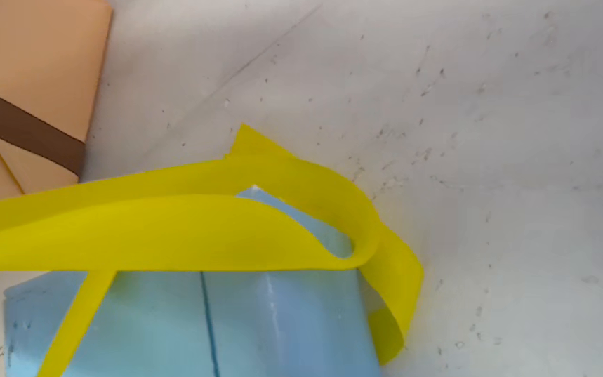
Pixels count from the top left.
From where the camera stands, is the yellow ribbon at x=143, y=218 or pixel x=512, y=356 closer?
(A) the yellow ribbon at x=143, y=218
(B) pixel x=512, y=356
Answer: A
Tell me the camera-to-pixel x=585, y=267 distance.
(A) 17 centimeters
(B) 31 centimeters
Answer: A
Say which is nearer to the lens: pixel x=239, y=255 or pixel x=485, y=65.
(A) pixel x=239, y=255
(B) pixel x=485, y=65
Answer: A
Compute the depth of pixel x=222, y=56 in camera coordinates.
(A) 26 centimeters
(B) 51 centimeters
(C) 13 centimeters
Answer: A
